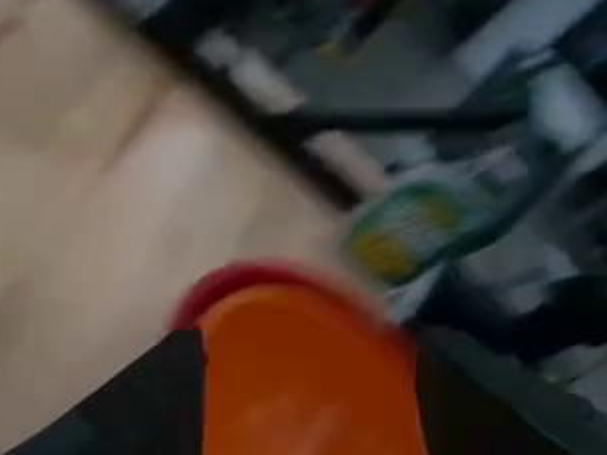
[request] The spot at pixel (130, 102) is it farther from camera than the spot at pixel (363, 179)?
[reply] No
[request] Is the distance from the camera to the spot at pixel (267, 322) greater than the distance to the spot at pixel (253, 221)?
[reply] No
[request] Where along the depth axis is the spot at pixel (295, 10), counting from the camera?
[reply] 358.8 centimeters
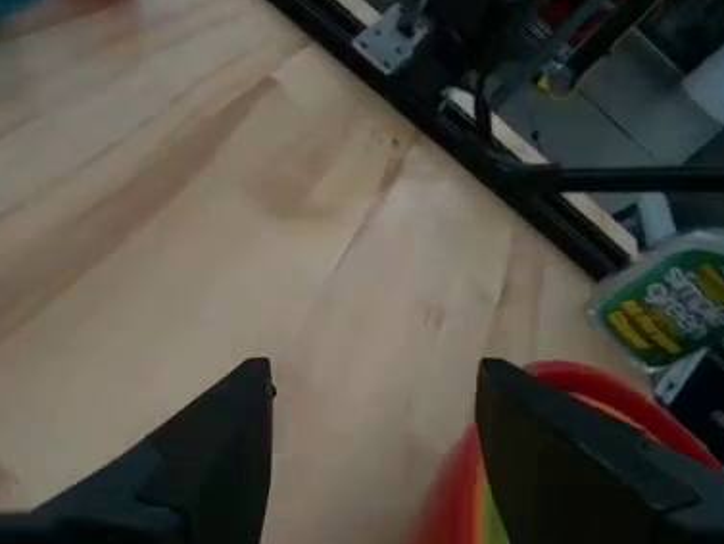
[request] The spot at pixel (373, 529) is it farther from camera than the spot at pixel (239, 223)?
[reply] No
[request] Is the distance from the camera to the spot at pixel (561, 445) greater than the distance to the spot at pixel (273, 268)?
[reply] No
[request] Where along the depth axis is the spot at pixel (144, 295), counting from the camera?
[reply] 33.3 centimeters
